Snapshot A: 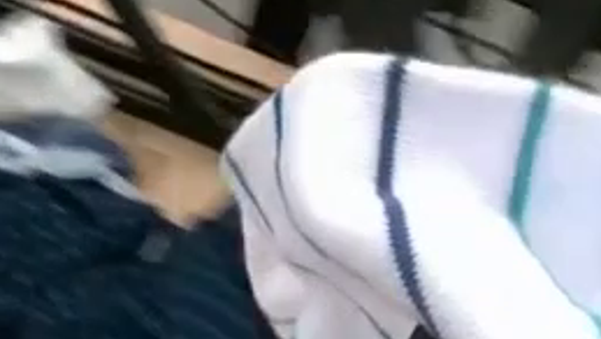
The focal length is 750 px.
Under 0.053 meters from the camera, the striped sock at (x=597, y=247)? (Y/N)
N
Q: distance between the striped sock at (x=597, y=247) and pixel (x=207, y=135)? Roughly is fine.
Approx. 0.60 meters
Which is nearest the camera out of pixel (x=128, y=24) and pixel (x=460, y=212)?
Pixel (x=460, y=212)
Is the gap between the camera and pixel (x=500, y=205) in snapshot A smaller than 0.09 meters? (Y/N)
N
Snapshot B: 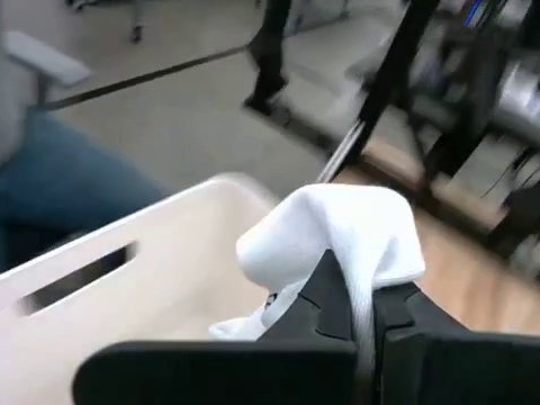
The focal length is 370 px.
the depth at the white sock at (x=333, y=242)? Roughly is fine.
Approx. 0.10 meters
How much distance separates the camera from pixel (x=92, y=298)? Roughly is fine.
Approx. 0.32 meters
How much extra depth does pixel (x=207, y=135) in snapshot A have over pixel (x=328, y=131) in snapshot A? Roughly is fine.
Approx. 0.57 meters
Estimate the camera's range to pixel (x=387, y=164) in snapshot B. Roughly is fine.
Approx. 0.80 meters
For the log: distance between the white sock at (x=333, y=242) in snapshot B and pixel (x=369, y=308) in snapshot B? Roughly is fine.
Approx. 0.03 meters
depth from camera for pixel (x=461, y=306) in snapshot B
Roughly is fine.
Approx. 0.59 meters
